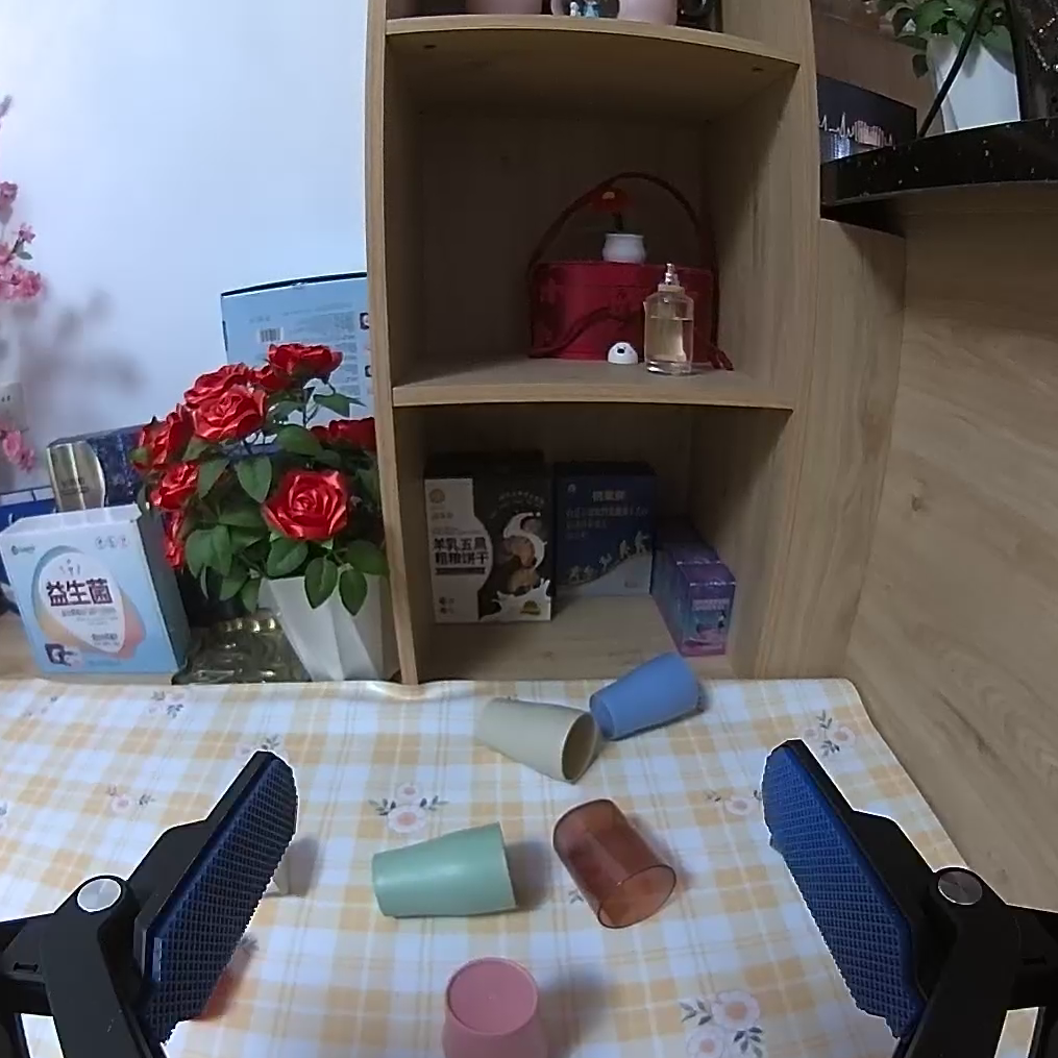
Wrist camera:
- If a portrait-mode effect kept the foreground crisp and blurred the background, which of the pink cup @ <493, 1030> or the beige cup @ <540, 738> would end up sharper?
- The pink cup.
- Measuring each object's horizontal distance from the right edge of the image, which is farther, the blue cup @ <646, 696> or the green cup @ <443, 874>?
- The green cup.
- Which of the pink cup @ <493, 1030> or the beige cup @ <540, 738> would a wiper moving upward from the image's bottom border reach sooner?
- The pink cup.
